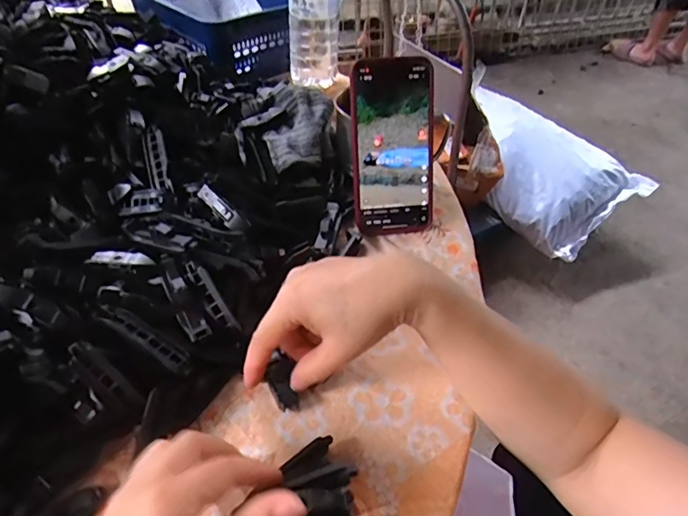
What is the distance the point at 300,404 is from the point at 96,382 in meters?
0.135

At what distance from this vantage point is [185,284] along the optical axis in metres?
0.358

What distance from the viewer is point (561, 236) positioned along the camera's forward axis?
4.655 feet

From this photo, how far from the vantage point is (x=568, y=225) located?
140.8 cm

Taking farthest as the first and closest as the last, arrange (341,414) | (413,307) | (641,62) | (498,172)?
(641,62), (498,172), (341,414), (413,307)

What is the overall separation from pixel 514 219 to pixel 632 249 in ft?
1.601

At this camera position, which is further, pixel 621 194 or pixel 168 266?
pixel 621 194

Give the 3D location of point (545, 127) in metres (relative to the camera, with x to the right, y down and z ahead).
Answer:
(0.588, -0.379, 1.397)

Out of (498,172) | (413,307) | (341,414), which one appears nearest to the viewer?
(413,307)

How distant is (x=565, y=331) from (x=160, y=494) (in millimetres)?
1397

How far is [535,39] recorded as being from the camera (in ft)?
7.163

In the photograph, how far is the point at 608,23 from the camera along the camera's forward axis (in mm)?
2210

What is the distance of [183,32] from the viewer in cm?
65.4

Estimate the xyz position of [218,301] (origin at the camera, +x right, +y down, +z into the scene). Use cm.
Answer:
(-9.4, 3.2, 36.0)

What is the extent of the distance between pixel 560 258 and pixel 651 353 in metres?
0.347

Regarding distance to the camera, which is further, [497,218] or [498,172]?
[497,218]

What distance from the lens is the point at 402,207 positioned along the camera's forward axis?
0.480m

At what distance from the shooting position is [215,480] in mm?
236

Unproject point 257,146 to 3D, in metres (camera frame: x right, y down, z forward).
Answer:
(-0.090, -0.115, 0.496)

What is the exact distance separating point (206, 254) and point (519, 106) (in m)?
1.333

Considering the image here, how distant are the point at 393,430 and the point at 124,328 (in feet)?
0.648

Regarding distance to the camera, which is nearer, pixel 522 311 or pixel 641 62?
pixel 522 311

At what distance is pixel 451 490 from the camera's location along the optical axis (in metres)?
0.310
